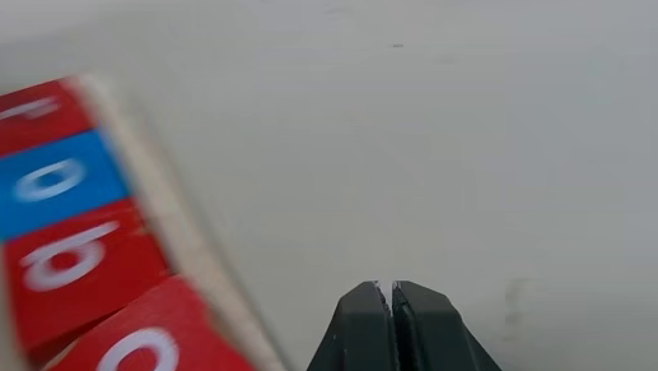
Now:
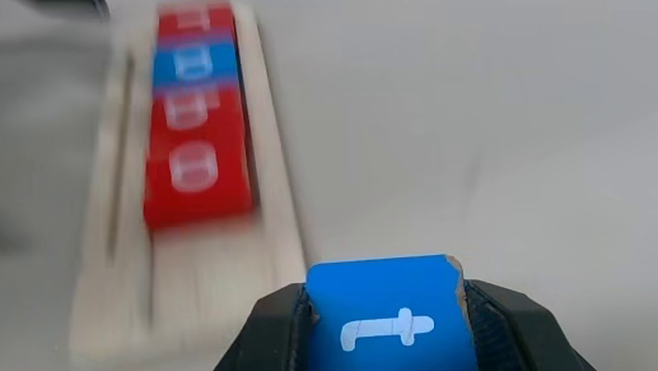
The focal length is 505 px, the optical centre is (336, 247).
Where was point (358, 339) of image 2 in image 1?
moved
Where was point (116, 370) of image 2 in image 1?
out of view
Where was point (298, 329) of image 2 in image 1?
on the gripper
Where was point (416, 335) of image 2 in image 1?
moved
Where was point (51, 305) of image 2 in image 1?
out of view
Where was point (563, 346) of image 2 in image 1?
on the gripper
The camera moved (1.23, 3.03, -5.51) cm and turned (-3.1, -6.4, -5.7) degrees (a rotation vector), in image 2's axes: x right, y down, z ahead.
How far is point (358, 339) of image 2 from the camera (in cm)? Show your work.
Same point in image 1: it moved, so can't triangulate
Estimated depth ≈ 8.8 cm
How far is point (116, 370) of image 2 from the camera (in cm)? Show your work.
Same point in image 1: out of view, so can't triangulate
Estimated depth ≈ 12.2 cm
